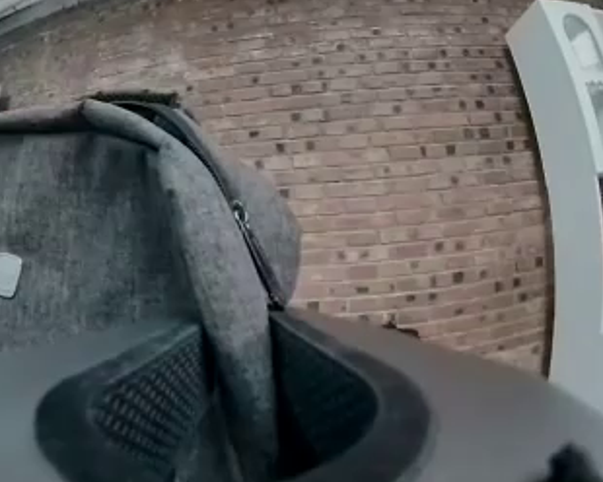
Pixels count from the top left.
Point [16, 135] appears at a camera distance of 11 cm.
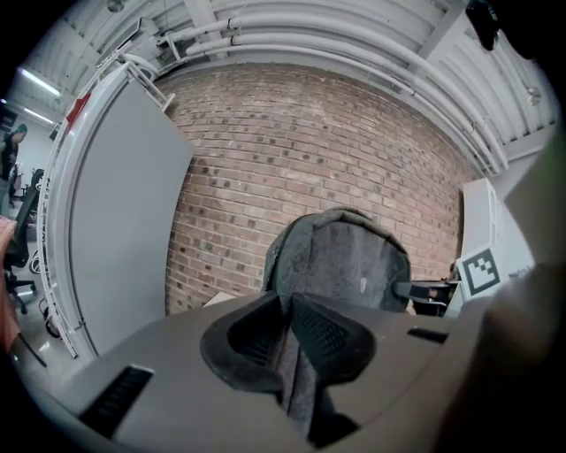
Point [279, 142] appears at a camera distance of 68 cm.
